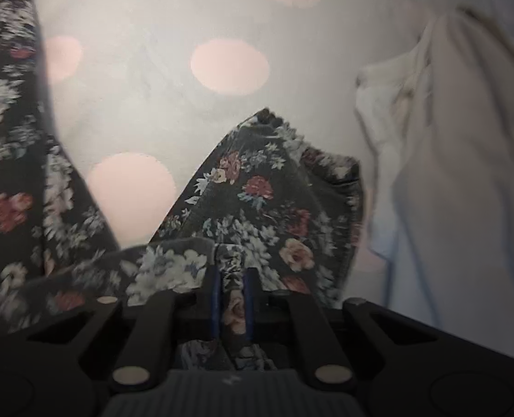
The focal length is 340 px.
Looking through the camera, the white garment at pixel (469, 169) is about 200 mm away.
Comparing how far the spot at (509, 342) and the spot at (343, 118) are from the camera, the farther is the spot at (343, 118).
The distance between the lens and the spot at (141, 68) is 252 mm.
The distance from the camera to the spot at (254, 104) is 260 mm.
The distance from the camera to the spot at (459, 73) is 228 mm.
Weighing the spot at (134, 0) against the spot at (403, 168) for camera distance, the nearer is the spot at (403, 168).
